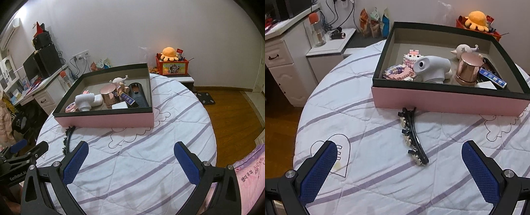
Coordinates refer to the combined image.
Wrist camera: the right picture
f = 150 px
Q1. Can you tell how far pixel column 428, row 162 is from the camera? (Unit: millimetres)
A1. It's 183 millimetres away.

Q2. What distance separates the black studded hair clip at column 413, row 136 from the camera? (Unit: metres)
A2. Approximately 0.205 metres.

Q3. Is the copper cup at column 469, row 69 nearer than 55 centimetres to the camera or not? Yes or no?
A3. yes

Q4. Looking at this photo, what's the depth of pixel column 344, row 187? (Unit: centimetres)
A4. Roughly 16.6 centimetres from the viewpoint.

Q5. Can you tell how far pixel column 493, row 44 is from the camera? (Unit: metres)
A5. Pixel column 493, row 44 sits about 0.328 metres away.

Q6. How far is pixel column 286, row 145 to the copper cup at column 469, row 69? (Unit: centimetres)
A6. Around 131.9 centimetres, point to point.

